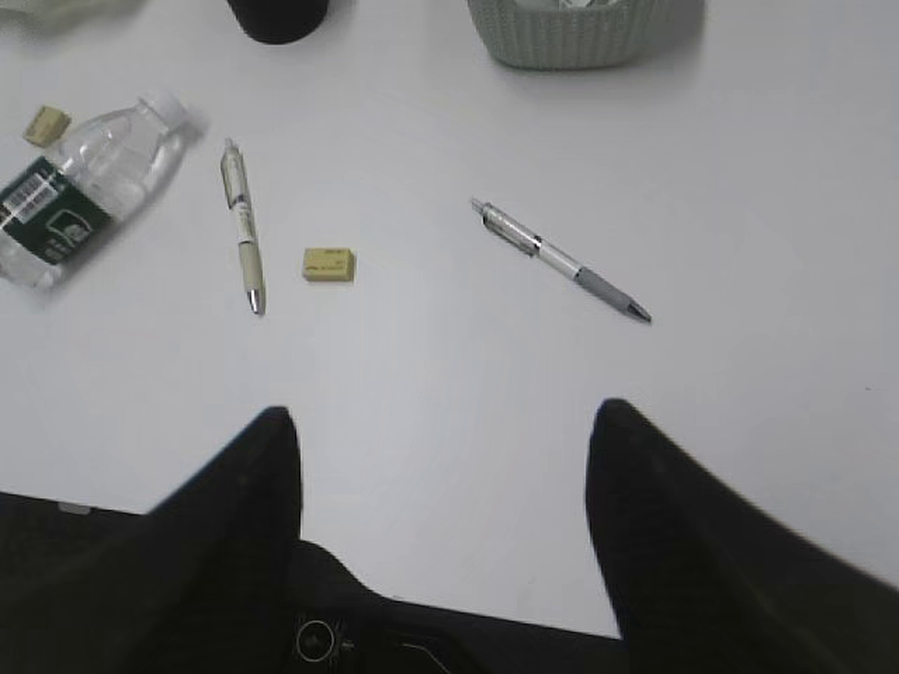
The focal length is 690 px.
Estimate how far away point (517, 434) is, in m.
0.428
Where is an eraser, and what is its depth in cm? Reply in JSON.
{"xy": [323, 263], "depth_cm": 47.4}
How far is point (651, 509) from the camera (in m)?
0.091
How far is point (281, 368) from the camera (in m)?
0.463
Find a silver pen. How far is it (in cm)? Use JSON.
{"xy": [503, 225], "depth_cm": 47.0}
